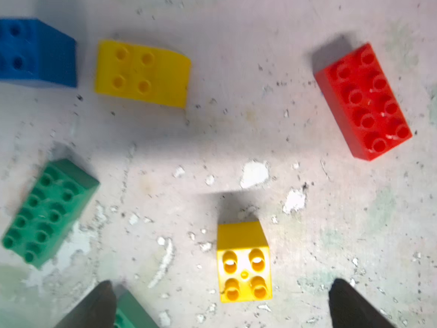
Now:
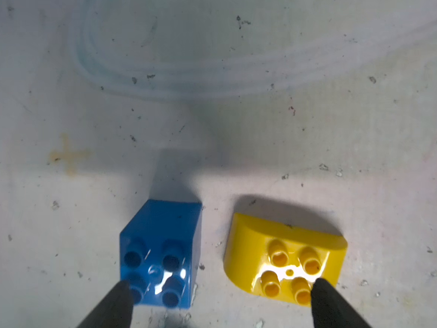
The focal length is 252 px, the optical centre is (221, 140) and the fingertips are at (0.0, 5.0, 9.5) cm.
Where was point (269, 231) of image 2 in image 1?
[119, 43]
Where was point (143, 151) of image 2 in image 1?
out of view
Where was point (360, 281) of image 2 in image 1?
[209, 100]
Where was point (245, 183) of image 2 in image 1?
[109, 19]
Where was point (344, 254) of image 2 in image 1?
[190, 72]
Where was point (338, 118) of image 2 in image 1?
out of view
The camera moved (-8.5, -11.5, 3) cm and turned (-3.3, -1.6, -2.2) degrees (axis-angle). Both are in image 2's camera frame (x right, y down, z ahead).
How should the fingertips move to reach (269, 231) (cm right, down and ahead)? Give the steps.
Same point in image 1: (119, 43)
Lens distortion: small
With the camera's turn undone = (119, 43) rotated by (3.3, 1.6, 2.2) degrees = (129, 23)
Shift in y = 23 - 231 = -208 px
Pixels from centre = 23 - 140 = -117 px
Depth = (focal length * move down - pixels from centre * move ahead) / shift = (252 * (-11.5) - (-117) * 3) / (-208) = (-2898 - (-351)) / (-208) = -2547 / (-208) = 12.2 cm
Right of the camera ≈ 2.4 cm
Down from the camera ≈ 4.2 cm
From the fingertips = (right, down, depth) - fingertips = (2.4, 4.2, 12.2) - (0.0, 5.0, 9.5) = (2.4, -0.8, 2.7) cm
Between the fingers? no
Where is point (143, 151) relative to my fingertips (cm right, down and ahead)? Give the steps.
Same point in image 1: out of view, so can't triangulate
Estimated depth ≈ 14.4 cm
Right of the camera = (x - centre x) * depth / focal length = (143 - 221) * 14.4 / 252 = -4.5 cm
Down from the camera = (y - centre y) * depth / focal length = (151 - 140) * 14.4 / 252 = 0.6 cm
From the fingertips = (right, down, depth) - fingertips = (-4.5, 0.6, 14.4) - (0.0, 5.0, 9.5) = (-4.5, -4.4, 4.9) cm
Between the fingers? no
